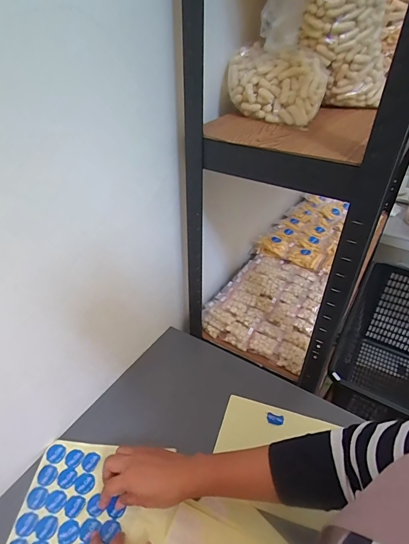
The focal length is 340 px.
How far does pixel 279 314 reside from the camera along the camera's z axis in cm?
77.1

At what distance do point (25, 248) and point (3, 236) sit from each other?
33 mm

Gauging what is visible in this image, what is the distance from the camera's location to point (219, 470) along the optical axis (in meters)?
0.440

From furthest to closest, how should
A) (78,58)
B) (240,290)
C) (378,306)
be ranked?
(378,306)
(240,290)
(78,58)

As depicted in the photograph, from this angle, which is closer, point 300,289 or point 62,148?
point 62,148

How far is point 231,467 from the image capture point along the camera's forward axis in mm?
442

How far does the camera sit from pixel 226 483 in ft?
1.421

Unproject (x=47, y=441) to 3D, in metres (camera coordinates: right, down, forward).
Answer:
(-0.247, 0.266, 0.534)

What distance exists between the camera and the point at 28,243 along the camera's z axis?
51.8 centimetres

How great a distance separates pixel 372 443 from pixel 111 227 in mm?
479

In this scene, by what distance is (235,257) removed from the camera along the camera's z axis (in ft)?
3.248

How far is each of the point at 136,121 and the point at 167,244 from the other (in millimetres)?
222

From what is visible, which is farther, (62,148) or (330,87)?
(330,87)

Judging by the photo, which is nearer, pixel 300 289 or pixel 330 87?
pixel 330 87

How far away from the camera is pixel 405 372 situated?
1085 mm

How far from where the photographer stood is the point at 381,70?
1.975 ft

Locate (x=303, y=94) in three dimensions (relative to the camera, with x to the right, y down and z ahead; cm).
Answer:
(14.9, -26.6, 50.9)

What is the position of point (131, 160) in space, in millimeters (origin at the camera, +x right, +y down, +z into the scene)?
(-116, -176, 536)

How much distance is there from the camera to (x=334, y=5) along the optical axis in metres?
0.482

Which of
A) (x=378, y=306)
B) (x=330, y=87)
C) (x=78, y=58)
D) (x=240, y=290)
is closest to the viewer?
(x=78, y=58)

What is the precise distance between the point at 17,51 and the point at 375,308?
112.2 centimetres

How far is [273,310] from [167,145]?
44.3 centimetres

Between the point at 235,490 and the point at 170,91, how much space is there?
0.540m
